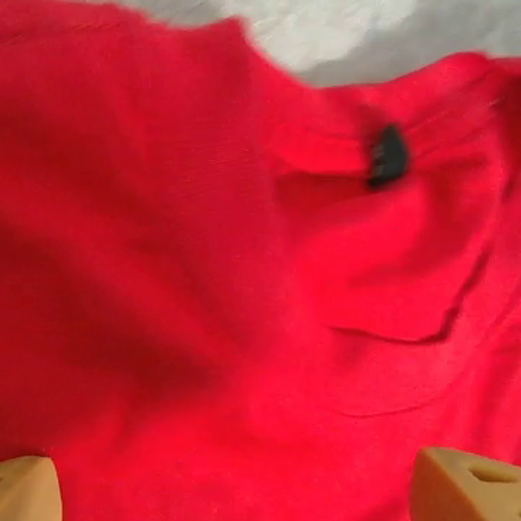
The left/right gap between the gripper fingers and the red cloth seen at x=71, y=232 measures three centimetres left.
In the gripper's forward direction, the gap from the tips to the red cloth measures two centimetres.
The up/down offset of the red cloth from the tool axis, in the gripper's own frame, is three centimetres up.
